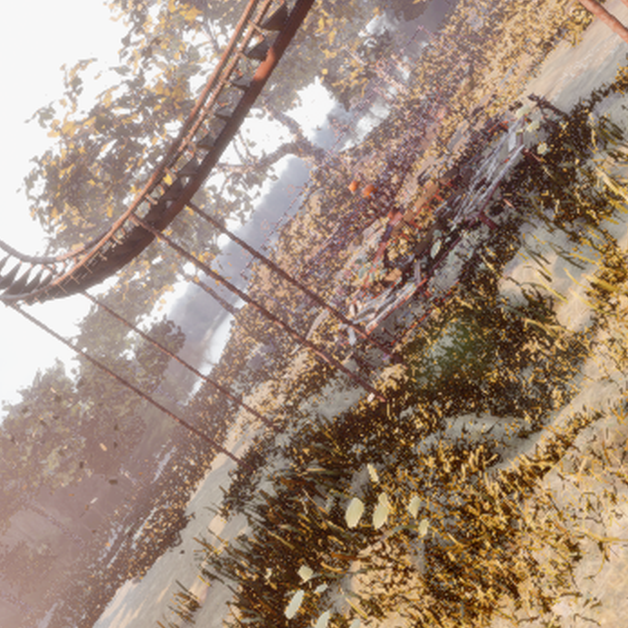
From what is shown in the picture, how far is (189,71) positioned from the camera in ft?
181

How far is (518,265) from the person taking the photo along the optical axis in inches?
668

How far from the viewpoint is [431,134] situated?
51.8 m

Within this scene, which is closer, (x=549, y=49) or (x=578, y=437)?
(x=578, y=437)

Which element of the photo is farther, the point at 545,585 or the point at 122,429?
the point at 122,429

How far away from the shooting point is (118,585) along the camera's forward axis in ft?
109

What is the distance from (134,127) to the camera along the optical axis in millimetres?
48763

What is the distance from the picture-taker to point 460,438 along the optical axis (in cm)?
1157

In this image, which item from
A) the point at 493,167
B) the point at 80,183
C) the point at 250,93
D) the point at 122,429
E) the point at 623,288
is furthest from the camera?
the point at 122,429

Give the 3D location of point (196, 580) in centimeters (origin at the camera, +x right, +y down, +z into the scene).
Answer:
(-449, 1009, 2109)

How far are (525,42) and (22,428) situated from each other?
197 ft

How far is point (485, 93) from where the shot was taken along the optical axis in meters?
40.1

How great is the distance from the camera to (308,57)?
72.8 meters

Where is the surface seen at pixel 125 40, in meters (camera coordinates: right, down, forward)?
(-14.17, -20.23, 43.32)

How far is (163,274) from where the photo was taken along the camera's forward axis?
72.0 m

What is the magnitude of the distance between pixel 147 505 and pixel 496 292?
38.9m

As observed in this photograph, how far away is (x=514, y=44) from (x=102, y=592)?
45.4 m

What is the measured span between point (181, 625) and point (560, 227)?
17.2 m

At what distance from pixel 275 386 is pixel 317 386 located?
979 centimetres

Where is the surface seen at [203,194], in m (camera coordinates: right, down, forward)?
(-14.72, -15.45, 75.92)

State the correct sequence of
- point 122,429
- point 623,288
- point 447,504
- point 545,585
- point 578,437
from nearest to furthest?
point 545,585 < point 578,437 < point 447,504 < point 623,288 < point 122,429

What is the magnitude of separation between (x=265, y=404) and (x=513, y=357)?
20318 mm

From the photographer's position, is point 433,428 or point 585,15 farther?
point 585,15
